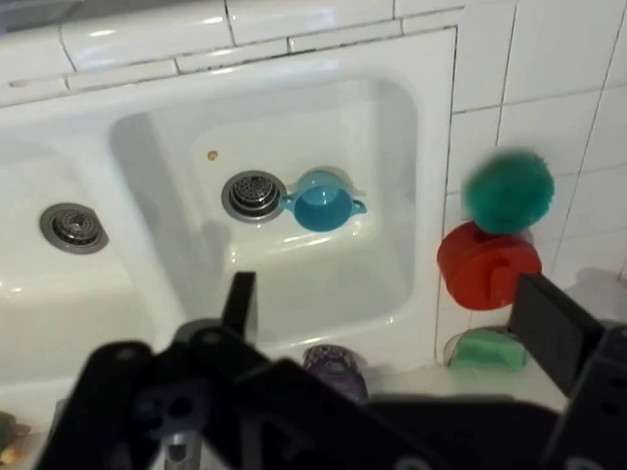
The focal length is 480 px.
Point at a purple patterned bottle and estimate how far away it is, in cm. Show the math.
Pixel: (330, 363)
Opposite edges: (309, 348), (366, 385)
Size in the image = sqrt((366 - 309)^2 + (385 - 348)^2) = 68 px
Physical size: about 10.5 cm
Depth = focal length * physical size / size in the image = 480 * 10.5 / 68 = 74.1 cm
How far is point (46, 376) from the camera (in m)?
0.776
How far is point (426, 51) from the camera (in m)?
0.486
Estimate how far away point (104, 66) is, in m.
0.465
